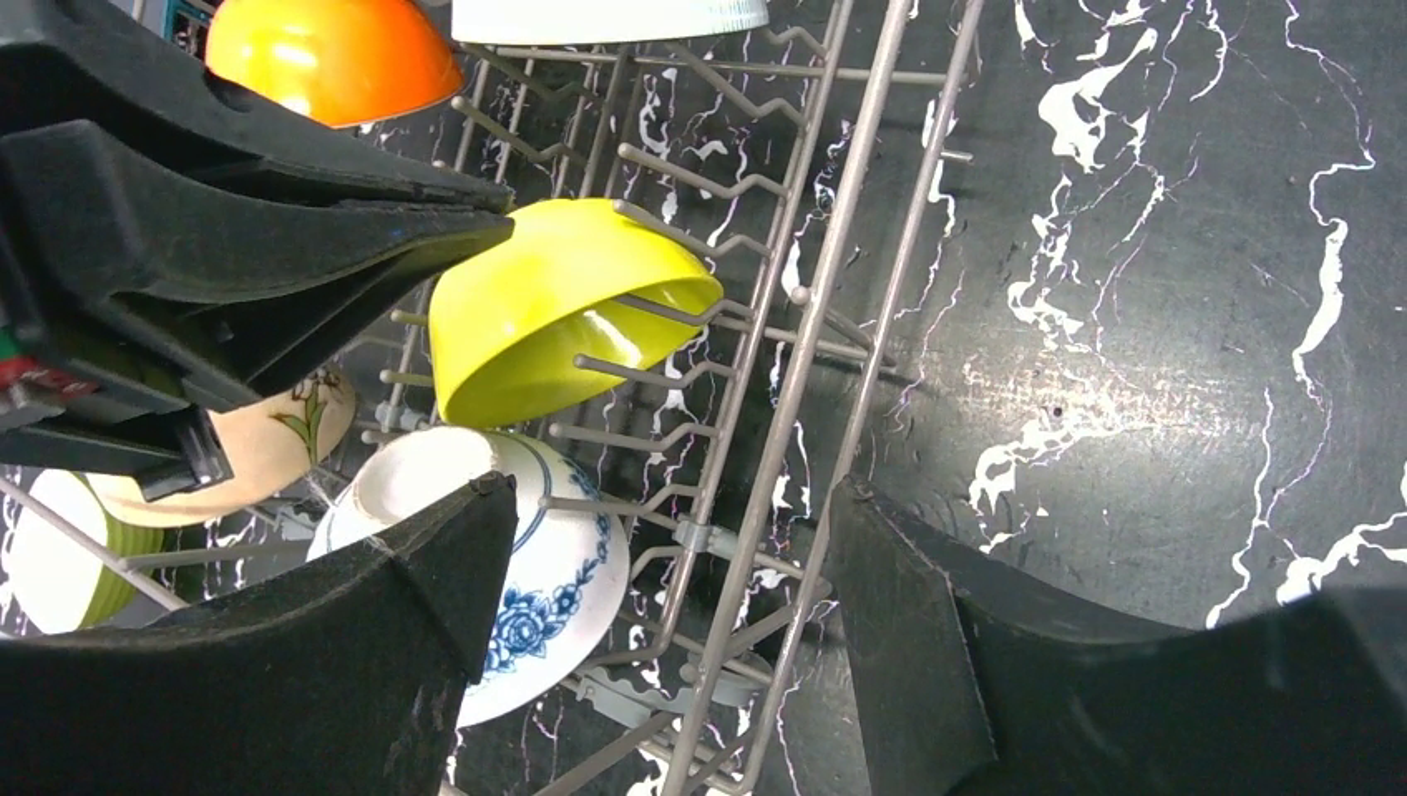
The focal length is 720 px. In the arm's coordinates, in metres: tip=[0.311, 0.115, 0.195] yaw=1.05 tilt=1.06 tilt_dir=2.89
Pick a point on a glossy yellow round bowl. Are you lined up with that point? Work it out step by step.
Glossy yellow round bowl: at (525, 314)
Spot straight below the gripper: (861, 492)
Gap right in the image ≈ -0.068 m
Gap up in the image ≈ 0.053 m
Image right, in the arm's axes = (cos(yaw), sin(yaw)) = (cos(1.05), sin(1.05)) = (0.498, 0.867)
Image up, in the arm's axes = (-sin(yaw), cos(yaw)) = (-0.867, 0.498)
Move = gap right × image right + gap up × image up = -0.068 × (0.498, 0.867) + 0.053 × (-0.867, 0.498) = (-0.080, -0.033) m
New position = tip + move = (0.311, 0.115) + (-0.080, -0.033) = (0.231, 0.082) m
Length of the move = √((-0.080)² + (-0.033)²) = 0.087 m
Lined up (within 0.02 m)? 0.087 ≥ 0.02, so no
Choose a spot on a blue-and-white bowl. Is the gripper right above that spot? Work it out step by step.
Blue-and-white bowl: at (569, 567)
Spot straight below the gripper: (861, 492)
Gap right in the image ≈ -0.072 m
Gap up in the image ≈ -0.024 m
Image right, in the arm's axes = (cos(yaw), sin(yaw)) = (cos(1.05), sin(1.05)) = (0.498, 0.867)
Image up, in the arm's axes = (-sin(yaw), cos(yaw)) = (-0.867, 0.498)
Move = gap right × image right + gap up × image up = -0.072 × (0.498, 0.867) + (-0.024) × (-0.867, 0.498) = (-0.015, -0.074) m
New position = tip + move = (0.311, 0.115) + (-0.015, -0.074) = (0.296, 0.041) m
Length of the move = √((-0.015)² + (-0.074)²) = 0.076 m
Lined up (within 0.02 m)? 0.076 ≥ 0.02, so no
